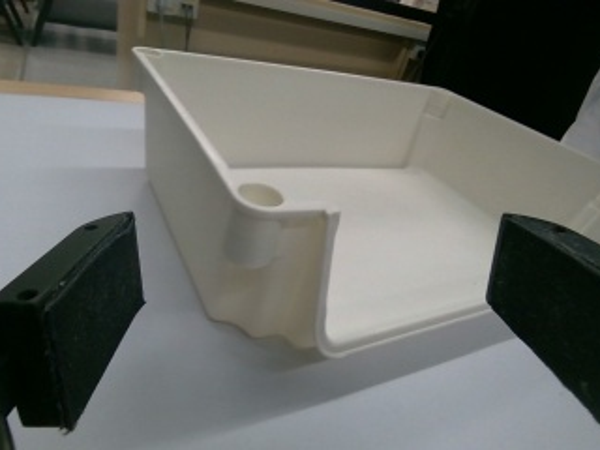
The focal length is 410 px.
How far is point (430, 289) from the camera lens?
0.263 meters

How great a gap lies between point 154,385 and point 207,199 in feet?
0.263

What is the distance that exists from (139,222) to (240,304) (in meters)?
0.107

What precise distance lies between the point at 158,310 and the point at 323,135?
0.717 feet

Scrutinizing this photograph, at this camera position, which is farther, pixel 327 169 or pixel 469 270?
pixel 327 169

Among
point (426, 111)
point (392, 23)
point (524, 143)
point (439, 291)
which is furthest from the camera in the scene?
point (392, 23)

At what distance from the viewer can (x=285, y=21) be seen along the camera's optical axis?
1555 millimetres

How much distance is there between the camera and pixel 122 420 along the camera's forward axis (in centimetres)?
15.0

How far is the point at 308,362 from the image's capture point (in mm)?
194

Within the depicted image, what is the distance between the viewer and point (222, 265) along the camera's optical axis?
0.169 m

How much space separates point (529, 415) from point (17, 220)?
0.951 feet

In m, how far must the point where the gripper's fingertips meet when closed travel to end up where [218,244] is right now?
0.060

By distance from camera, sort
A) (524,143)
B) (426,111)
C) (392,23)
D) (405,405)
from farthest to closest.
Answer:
(392,23) → (426,111) → (524,143) → (405,405)

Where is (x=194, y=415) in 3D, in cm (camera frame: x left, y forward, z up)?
(4.2, 15.9, -7.6)

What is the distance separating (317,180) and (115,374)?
0.757ft

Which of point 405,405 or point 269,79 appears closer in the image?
point 405,405

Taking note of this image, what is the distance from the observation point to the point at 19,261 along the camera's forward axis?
7.89 inches

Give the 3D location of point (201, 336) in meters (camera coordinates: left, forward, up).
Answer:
(0.047, 0.191, -0.053)

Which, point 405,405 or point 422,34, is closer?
point 405,405

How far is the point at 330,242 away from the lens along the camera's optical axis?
14.8 cm

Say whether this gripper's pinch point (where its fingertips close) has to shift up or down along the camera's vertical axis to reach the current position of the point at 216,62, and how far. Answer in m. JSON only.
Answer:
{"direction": "up", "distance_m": 0.120}

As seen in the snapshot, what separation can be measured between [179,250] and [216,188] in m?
0.097

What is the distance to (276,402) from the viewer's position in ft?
0.567

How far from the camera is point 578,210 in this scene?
0.310 meters

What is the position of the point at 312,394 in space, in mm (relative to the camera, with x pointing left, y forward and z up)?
(-5, 180, -75)

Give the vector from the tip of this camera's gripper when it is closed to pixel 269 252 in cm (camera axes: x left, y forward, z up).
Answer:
(1.3, 3.2, -0.2)

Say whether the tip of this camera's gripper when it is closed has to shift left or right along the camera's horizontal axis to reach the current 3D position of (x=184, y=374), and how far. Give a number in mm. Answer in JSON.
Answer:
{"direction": "left", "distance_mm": 52}
